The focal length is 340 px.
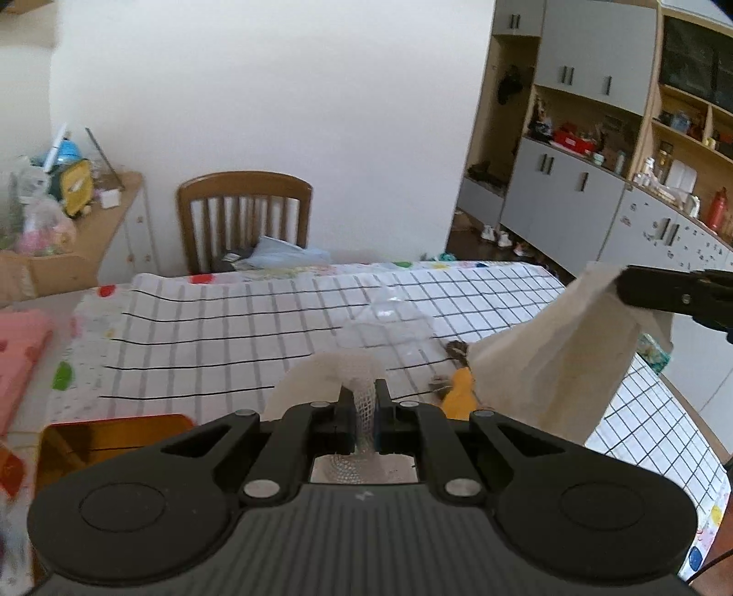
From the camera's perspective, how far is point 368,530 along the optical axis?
49mm

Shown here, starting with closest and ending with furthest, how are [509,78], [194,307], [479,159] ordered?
1. [194,307]
2. [509,78]
3. [479,159]

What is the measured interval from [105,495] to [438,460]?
0.237 feet

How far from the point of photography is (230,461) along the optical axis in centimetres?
7.2

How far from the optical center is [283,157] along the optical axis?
1105 mm

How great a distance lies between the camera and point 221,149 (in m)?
1.002

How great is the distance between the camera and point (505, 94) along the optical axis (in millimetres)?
2574

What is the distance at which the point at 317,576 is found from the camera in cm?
3.8

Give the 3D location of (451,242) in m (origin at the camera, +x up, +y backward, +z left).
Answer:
(0.510, -2.710, -0.711)

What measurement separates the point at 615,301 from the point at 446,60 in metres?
1.351

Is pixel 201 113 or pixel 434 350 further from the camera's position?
pixel 201 113

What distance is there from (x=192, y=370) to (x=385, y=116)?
3.696 feet

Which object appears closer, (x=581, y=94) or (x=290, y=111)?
(x=290, y=111)

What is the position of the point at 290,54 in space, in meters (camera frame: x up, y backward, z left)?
(0.819, -0.889, 0.239)

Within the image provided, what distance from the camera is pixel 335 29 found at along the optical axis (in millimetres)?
877

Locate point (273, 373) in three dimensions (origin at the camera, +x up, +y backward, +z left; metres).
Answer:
(-0.088, -0.422, 0.115)

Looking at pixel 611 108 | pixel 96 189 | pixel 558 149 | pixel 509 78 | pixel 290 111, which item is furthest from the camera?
pixel 509 78

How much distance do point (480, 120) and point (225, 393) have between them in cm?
330.9

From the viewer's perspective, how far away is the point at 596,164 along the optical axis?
180.1 centimetres

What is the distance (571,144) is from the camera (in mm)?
1968

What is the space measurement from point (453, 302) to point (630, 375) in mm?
386

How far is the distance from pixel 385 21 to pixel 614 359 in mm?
1282
